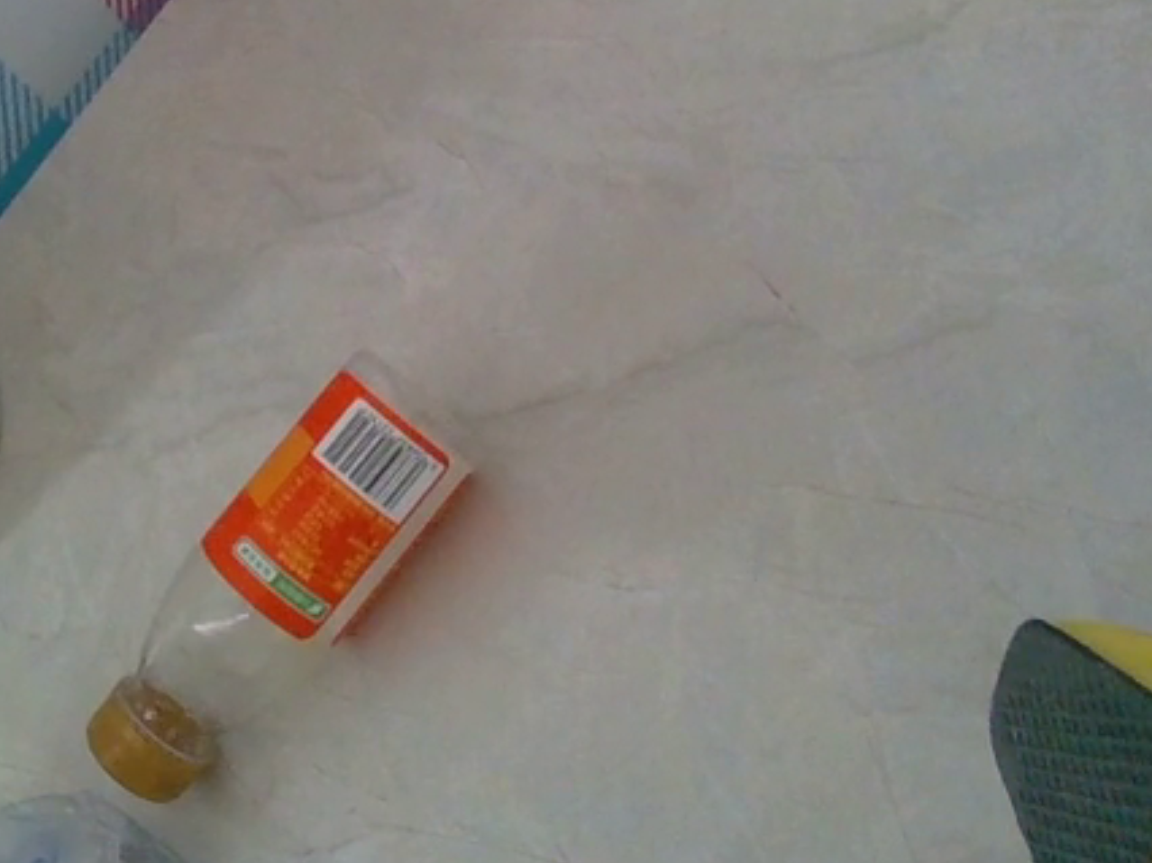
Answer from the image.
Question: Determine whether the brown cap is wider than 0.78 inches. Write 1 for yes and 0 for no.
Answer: 1

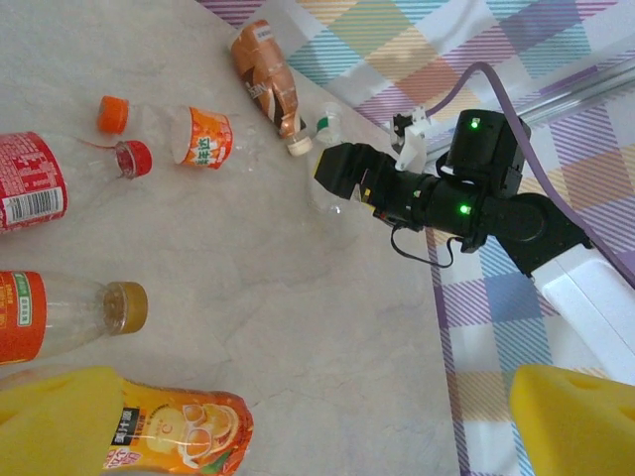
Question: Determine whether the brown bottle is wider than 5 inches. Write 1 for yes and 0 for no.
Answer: 0

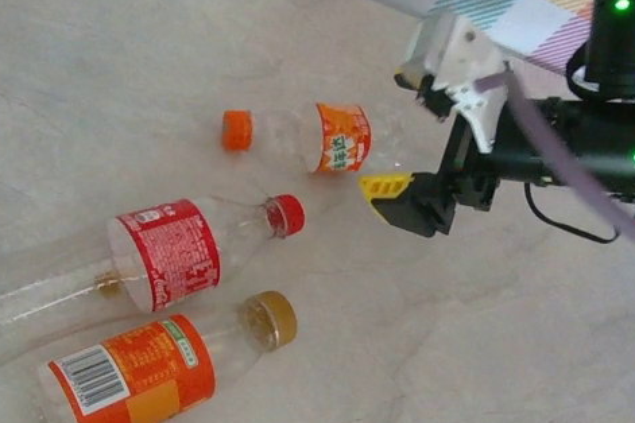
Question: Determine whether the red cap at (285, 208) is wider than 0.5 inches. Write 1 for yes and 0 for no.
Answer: 1

